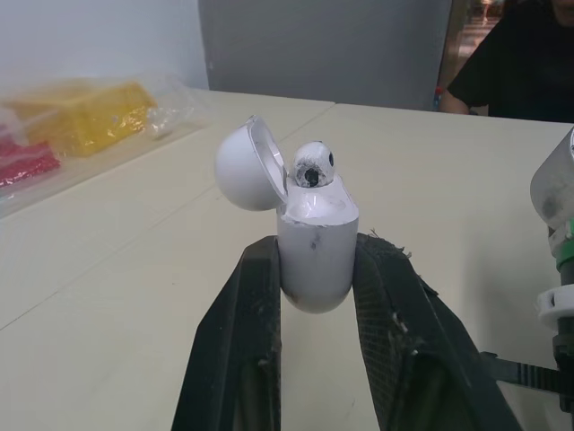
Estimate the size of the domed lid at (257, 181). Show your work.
Actual size ≈ 2.0 cm
Endpoints: (229, 135), (273, 207)
Apparent size = sqrt((273 - 229)^2 + (207 - 135)^2) = 84 px
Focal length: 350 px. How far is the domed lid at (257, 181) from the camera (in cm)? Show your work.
Distance = focal length * actual size / apparent size = 350 * 2.0 / 84 = 8.3 cm
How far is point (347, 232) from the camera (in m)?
0.080
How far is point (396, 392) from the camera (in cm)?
6.2
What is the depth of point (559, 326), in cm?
12.5
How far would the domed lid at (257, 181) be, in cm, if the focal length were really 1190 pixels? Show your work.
Distance = focal length * actual size / apparent size = 1190 * 2.0 / 84 = 28.3 cm
